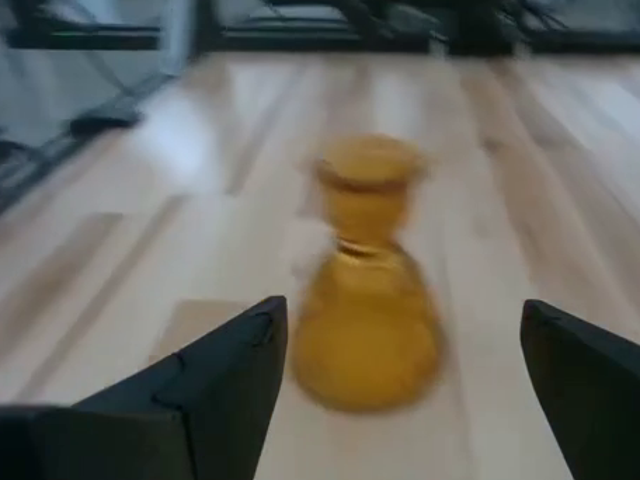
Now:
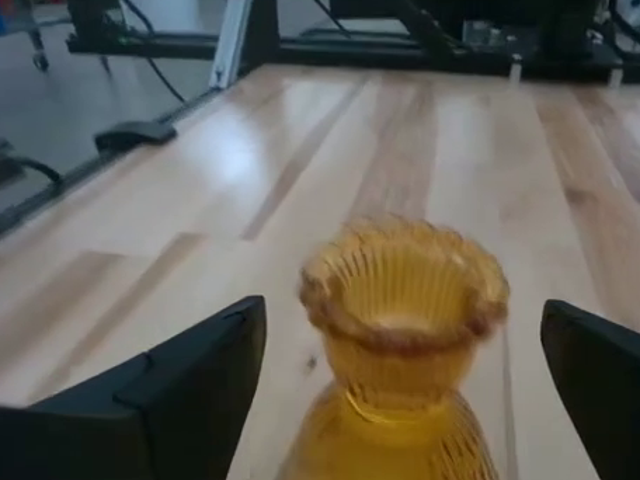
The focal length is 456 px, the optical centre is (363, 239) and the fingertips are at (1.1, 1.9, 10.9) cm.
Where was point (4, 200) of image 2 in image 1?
[3, 177]
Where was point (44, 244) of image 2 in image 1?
[49, 212]
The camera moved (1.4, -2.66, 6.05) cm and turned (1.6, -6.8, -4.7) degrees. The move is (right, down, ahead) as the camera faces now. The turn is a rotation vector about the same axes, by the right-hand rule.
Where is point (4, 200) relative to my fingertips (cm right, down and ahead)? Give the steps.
In image 1: (3, 177)
Lens distortion: small
Without the rotation = (3, 177) rotated by (-1.6, 6.8, 4.7) degrees = (90, 170)
Parallax in x = 90 - 4 = 86 px
Pixels from centre = 90 - 363 = -273 px
Depth = (focal length * move right - pixels from centre * move ahead) / parallax = (456 * 1.4 - (-273) * 6.05) / 86 = (638.4 - (-1651.65)) / 86 = 2290.05 / 86 = 26.6 cm
Right of the camera ≈ -21.2 cm
Down from the camera ≈ -2.3 cm
From the fingertips = (right, down, depth) - fingertips = (-21.2, -2.3, 26.6) - (1.1, 1.9, 10.9) = (-22.3, -4.2, 15.7) cm
Between the fingers? no
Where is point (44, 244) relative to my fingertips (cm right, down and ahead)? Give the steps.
In image 1: (49, 212)
Lens distortion: small
Without the rotation = (49, 212) rotated by (-1.6, 6.8, 4.7) degrees = (126, 204)
Parallax in x = 126 - 44 = 82 px
Pixels from centre = 126 - 363 = -237 px
Depth = (focal length * move right - pixels from centre * move ahead) / parallax = (456 * 1.4 - (-237) * 6.05) / 82 = (638.4 - (-1433.85)) / 82 = 2072.25 / 82 = 25.3 cm
Right of the camera ≈ -17.9 cm
Down from the camera ≈ 0.3 cm
From the fingertips = (right, down, depth) - fingertips = (-17.9, 0.3, 25.3) - (1.1, 1.9, 10.9) = (-19.0, -1.6, 14.4) cm
Between the fingers? no
